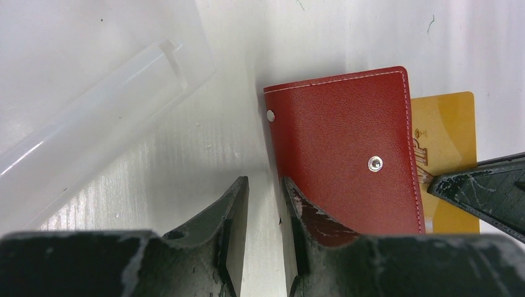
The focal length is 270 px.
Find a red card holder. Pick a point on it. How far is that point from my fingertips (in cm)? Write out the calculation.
Where the fingertips would meet: pixel (263, 182), depth ≈ 14.9 cm
Red card holder: pixel (340, 116), depth ≈ 14.7 cm
Ahead = object depth - fingertip depth = 14.7 - 14.9 = -0.2 cm
Right of the fingertips ≈ 4.2 cm
Down from the fingertips ≈ -3.7 cm
Straight-line distance = √(ahead² + right² + down²) = √((-0.2)² + 4.2² + (-3.7)²) = 5.6 cm
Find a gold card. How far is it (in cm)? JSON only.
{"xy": [443, 117], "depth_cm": 14.3}
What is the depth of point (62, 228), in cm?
11.5
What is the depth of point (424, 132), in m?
0.15
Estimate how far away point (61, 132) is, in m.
0.11
